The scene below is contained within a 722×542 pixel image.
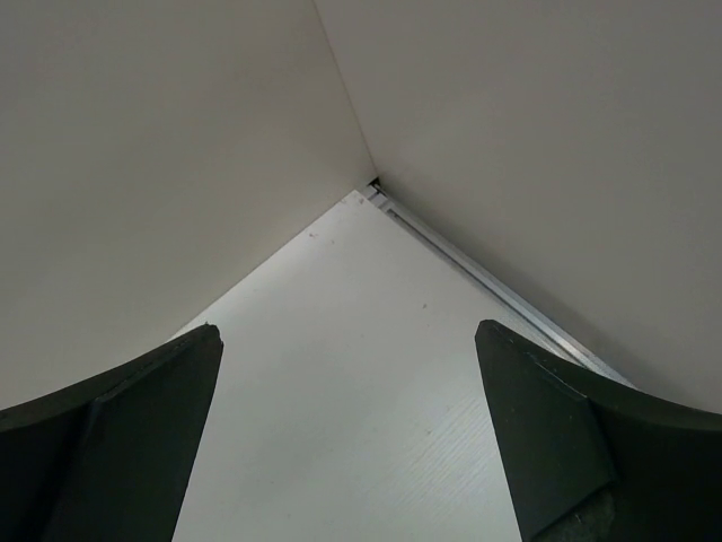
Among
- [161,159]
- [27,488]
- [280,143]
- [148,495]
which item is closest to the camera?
[27,488]

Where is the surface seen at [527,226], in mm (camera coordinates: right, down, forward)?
(185, -54, 500)

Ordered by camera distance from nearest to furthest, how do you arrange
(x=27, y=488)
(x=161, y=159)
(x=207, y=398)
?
(x=27, y=488), (x=207, y=398), (x=161, y=159)

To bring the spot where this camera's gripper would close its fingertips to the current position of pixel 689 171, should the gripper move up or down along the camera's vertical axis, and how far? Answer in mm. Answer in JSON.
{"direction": "up", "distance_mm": 88}

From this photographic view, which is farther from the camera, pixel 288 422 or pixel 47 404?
pixel 288 422

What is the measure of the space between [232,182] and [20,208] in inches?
9.55

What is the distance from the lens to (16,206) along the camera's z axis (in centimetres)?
47.2

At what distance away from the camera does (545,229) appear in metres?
0.475

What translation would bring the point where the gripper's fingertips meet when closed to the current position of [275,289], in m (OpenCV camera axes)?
(-0.133, 0.005, 0.555)

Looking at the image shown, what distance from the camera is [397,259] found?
2.204 feet

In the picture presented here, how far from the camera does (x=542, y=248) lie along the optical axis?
50.7 centimetres

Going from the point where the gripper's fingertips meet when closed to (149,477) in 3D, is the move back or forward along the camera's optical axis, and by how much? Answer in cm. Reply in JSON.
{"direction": "back", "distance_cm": 4.9}

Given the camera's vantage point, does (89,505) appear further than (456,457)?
No

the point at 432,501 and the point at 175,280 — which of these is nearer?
the point at 432,501

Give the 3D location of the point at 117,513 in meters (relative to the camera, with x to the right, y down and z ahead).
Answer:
(-0.049, 0.047, 0.087)

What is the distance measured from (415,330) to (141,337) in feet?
1.377

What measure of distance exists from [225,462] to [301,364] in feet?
0.523

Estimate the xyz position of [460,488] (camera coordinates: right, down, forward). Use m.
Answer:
(0.108, 0.236, 0.489)

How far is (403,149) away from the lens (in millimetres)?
627

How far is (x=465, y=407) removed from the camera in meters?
0.533

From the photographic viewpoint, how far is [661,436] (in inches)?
2.23

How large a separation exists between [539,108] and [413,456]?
0.392m

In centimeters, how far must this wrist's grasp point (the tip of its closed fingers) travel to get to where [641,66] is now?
26.2

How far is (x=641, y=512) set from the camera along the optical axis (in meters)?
0.064

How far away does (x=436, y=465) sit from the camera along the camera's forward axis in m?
0.509

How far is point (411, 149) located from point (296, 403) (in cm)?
37.6

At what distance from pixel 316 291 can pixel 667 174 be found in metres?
0.478
